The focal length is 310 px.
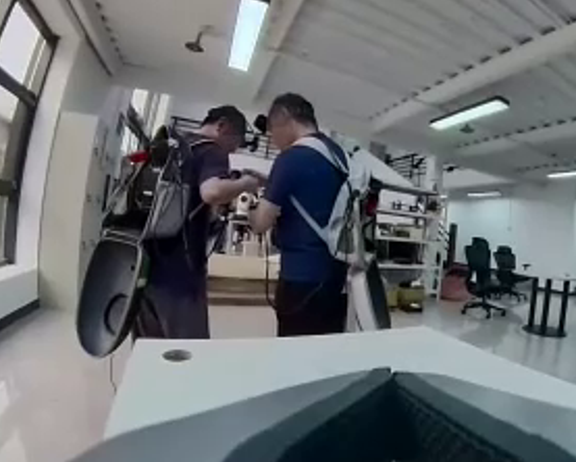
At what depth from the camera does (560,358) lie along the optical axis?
7.122ft

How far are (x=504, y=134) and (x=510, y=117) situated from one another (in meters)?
0.639

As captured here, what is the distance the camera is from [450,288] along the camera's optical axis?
15.388 ft

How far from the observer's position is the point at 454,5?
1.886 metres

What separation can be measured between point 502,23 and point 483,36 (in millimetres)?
248

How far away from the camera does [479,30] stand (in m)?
2.069

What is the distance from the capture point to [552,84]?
94.42 inches

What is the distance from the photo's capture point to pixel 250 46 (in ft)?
8.453

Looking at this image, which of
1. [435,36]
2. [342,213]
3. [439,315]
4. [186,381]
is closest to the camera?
[186,381]

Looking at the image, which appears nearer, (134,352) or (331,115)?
(134,352)

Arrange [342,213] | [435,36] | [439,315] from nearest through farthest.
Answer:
1. [342,213]
2. [435,36]
3. [439,315]

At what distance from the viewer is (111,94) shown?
14.023 ft

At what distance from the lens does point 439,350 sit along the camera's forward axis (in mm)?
710

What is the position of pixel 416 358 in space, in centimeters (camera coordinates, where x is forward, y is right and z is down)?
(65.7, 28.5, 30.5)

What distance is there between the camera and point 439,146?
176.45 inches

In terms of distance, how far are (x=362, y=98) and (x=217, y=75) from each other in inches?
80.51

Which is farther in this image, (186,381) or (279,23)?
(279,23)

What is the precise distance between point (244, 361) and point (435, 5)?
2.746 metres

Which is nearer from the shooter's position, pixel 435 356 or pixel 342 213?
pixel 435 356

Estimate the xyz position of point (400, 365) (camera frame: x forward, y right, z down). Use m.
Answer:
(0.624, 0.231, 0.299)

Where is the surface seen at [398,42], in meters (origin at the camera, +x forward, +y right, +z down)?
(2.631, 0.979, -1.858)

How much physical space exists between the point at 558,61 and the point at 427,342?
315.4 cm

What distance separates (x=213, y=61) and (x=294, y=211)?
3.325 m
